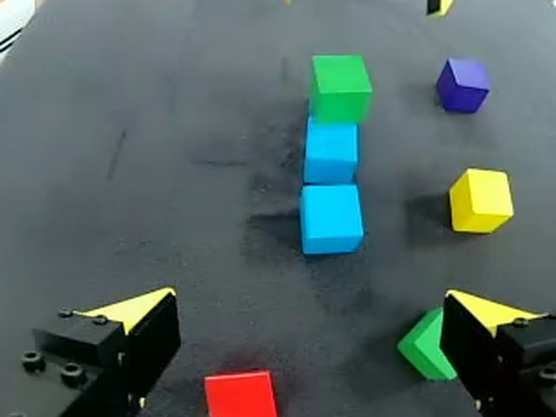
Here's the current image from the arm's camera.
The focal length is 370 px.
1. With zero at the image's left edge, would a horizontal ruler reading at the red cube at (240, 398) exceed one at the green cube at (339, 77)?
no
2. Adding atmospheric haze in post, where far objects fade toward gray, which of the red cube at (240, 398) or the purple cube at (463, 80) would keep more of its original color?
the red cube
3. Which direction, right or left, would the green cube at (339, 77) need to go to end up on the other side of the red cube at (240, 398) as seen by the camera?
left
4. A scanner reads this picture one horizontal line at a time, beginning with the bottom line. Which of the blue cube at (329, 211) or the green cube at (339, 77) does it reach first?
the blue cube
5. To stretch a string straight from the camera to one object, which needs the longer string, the red cube at (240, 398) or the purple cube at (463, 80)?
the purple cube
6. If fog creeps into the image from the top edge, which of the blue cube at (329, 211) or the green cube at (339, 77) is swallowed first?
the green cube
